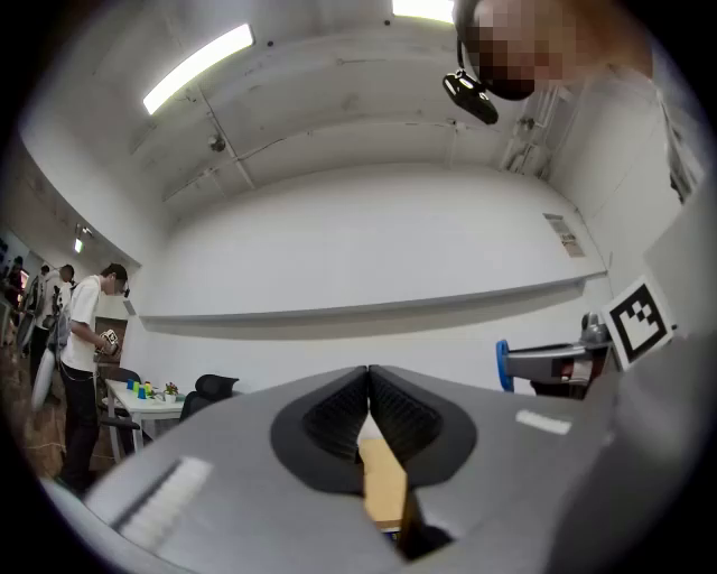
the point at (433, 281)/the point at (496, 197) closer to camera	point at (433, 281)
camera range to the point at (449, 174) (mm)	1371
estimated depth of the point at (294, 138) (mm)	1183
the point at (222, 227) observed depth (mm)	1402
